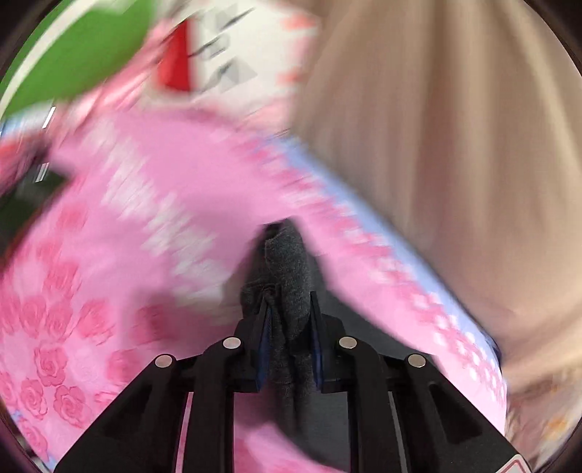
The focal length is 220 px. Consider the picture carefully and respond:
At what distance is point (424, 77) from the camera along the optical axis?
289mm

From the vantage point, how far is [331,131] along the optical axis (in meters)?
0.482

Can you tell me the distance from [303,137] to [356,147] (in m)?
0.150

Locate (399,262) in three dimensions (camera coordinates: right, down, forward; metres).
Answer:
(0.227, 0.039, 0.437)

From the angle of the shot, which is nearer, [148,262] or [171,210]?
[148,262]

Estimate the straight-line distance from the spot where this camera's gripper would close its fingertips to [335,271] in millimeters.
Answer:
190

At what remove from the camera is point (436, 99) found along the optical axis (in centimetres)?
29.5

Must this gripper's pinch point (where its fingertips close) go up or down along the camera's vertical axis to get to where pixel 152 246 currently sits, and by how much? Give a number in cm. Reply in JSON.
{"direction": "up", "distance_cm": 3.3}

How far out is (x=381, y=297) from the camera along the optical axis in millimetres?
332

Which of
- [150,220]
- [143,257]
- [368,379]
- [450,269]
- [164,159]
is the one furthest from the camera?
[450,269]

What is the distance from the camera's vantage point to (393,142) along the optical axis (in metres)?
0.400

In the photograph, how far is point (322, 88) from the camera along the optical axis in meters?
0.431

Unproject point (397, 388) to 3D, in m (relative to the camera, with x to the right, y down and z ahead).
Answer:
(0.038, 0.052, 0.063)

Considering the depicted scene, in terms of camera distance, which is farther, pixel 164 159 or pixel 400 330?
pixel 400 330

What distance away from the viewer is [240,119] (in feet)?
1.438

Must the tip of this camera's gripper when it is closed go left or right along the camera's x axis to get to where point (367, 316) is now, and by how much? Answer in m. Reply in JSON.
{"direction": "right", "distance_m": 0.107}

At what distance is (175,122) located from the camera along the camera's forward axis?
0.338 metres

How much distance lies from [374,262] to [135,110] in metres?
0.545

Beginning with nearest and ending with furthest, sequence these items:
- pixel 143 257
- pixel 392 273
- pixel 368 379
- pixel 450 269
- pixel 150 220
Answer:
pixel 368 379 → pixel 143 257 → pixel 150 220 → pixel 392 273 → pixel 450 269

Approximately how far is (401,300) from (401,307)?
17 mm

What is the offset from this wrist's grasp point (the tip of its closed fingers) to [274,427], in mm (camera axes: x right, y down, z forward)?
(-14, 118, 12)

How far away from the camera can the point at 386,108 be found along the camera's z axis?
14.58 inches

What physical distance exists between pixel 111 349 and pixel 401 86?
1.865ft

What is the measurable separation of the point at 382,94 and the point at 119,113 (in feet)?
1.691

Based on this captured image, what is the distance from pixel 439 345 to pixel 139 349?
47.5 centimetres

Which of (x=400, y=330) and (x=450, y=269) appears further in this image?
(x=450, y=269)

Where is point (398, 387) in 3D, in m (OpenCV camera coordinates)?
(0.039, 0.052, 0.063)
